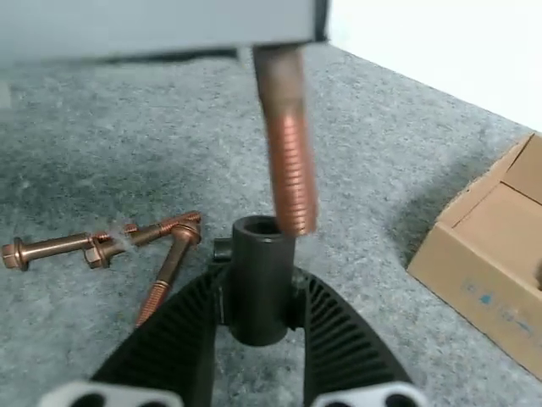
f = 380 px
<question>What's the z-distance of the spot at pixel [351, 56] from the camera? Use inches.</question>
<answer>About 18.8 in.</answer>
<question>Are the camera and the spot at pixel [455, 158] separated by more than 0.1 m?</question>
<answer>Yes.</answer>
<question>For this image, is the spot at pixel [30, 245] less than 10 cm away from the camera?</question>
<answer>No.</answer>
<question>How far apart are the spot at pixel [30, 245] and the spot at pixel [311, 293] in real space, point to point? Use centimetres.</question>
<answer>About 20.0 cm.</answer>
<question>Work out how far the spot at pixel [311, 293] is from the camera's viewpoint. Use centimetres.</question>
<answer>About 11.4 cm.</answer>
